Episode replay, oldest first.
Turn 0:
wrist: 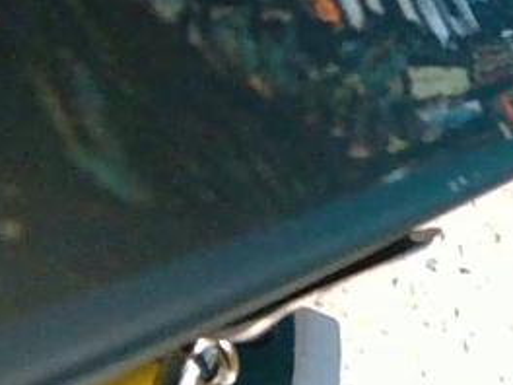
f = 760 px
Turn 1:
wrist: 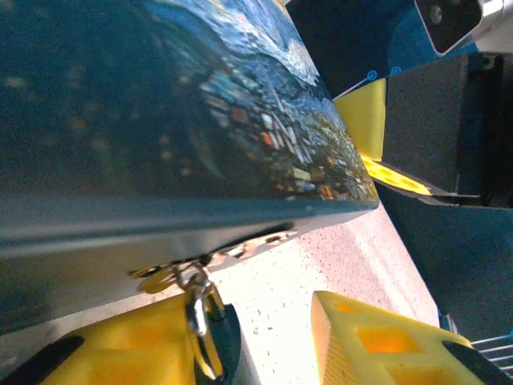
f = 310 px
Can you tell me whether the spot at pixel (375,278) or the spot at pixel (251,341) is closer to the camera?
the spot at pixel (251,341)
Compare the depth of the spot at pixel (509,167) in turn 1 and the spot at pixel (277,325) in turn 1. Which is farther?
the spot at pixel (277,325) in turn 1
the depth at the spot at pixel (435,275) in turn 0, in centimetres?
approx. 17.0 centimetres
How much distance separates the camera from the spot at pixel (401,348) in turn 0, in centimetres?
approx. 15.4 centimetres
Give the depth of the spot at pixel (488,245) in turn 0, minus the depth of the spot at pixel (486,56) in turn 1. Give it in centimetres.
6.5 centimetres
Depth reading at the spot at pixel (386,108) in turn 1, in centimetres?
approx. 13.0 centimetres
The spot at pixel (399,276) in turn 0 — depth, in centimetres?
approx. 16.1 centimetres
